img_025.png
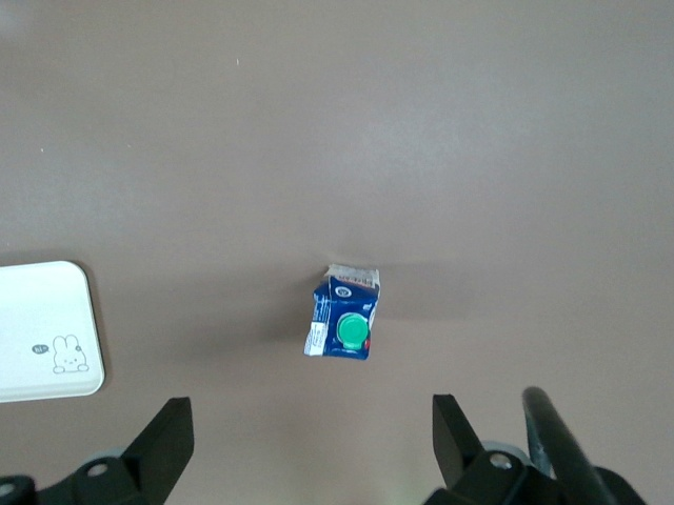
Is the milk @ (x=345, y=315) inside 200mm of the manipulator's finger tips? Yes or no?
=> No
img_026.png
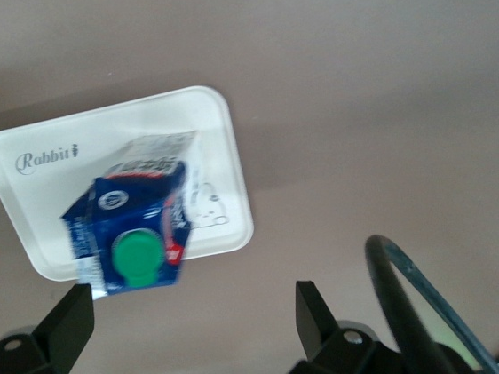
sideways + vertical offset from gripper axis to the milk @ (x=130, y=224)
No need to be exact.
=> Left 42mm, up 16mm
